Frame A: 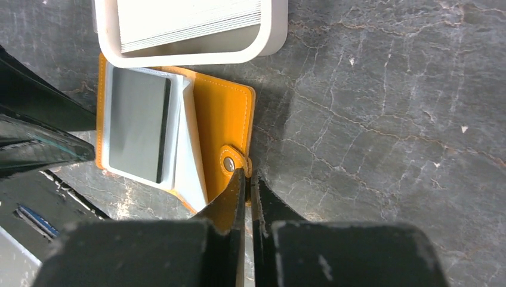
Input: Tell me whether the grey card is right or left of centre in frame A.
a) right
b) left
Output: b)
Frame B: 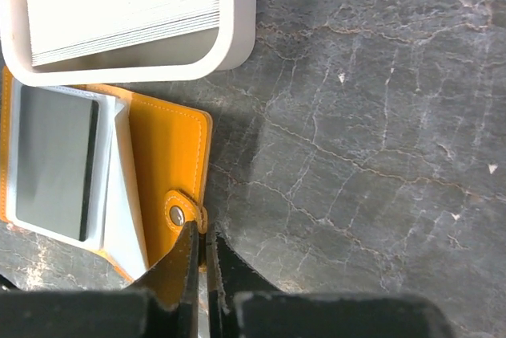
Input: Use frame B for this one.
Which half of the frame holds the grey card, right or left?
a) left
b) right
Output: a)
